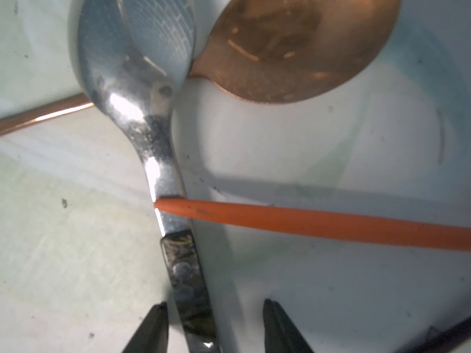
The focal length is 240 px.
Operator: In the image from the wrist camera, what shift lines the gripper up on the silver spoon seen at (133, 38)? No need to be exact.
Robot: Left: 2cm; up: 9cm.
Operator: Figure out the three-component gripper-frame offset to the copper spoon seen at (302, 28). No need to be exact.
Robot: Right: 3cm; up: 9cm; forward: 2cm.
Operator: How far ahead, along the approach direction, is the silver spoon seen at (133, 38) from the gripper fingers? No need to be exact.
Robot: 2cm.
